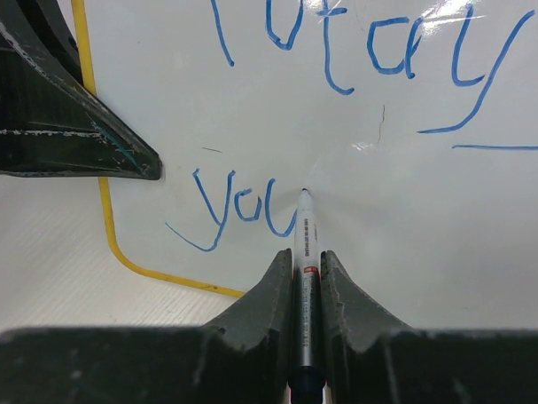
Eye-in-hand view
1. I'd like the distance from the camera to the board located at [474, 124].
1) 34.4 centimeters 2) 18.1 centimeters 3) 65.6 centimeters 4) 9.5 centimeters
2
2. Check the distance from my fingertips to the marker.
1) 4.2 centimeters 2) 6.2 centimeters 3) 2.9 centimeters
2
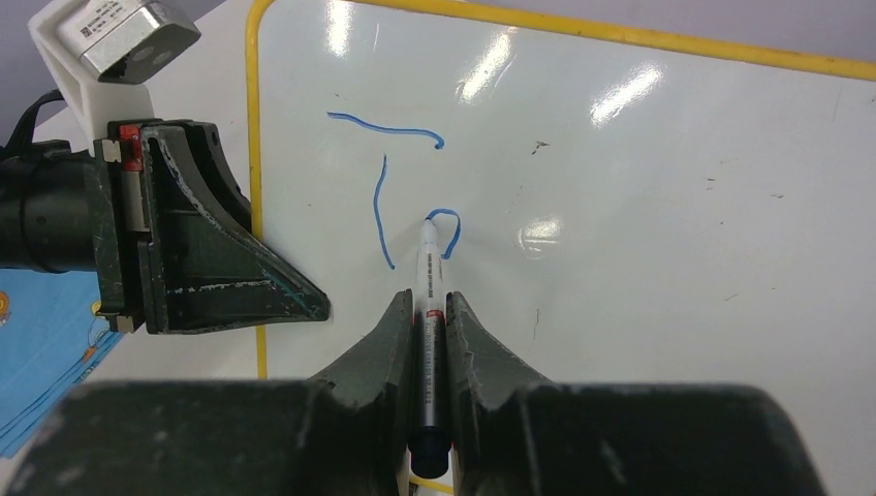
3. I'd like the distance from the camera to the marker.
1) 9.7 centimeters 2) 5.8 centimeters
1
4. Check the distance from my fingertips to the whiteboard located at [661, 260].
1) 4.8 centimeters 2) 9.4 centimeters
2
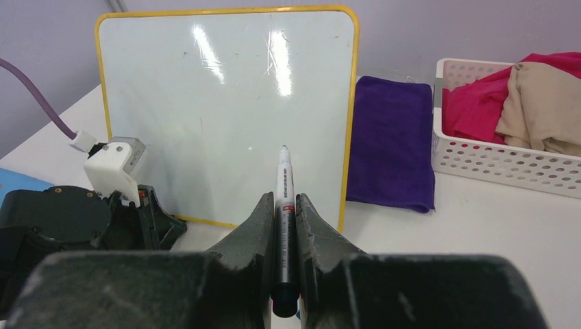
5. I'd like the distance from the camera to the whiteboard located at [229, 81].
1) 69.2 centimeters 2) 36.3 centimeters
2
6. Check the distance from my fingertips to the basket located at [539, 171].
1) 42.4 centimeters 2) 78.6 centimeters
1
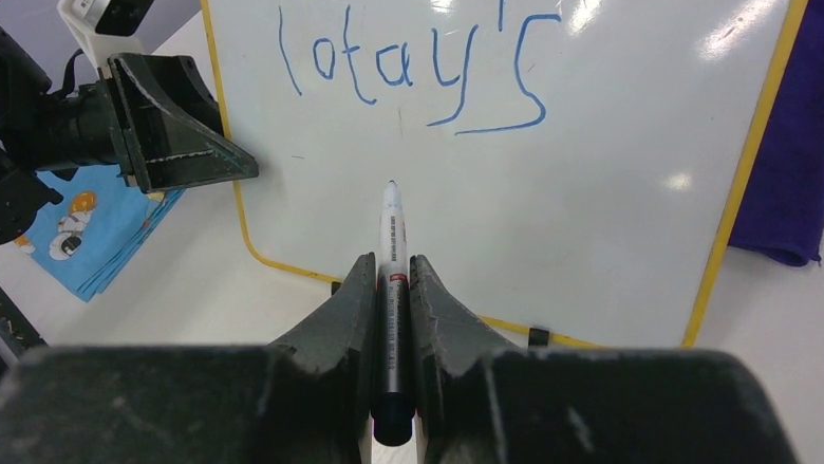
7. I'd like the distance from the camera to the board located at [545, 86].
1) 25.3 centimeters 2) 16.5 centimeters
1
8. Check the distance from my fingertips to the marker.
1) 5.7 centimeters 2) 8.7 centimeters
1
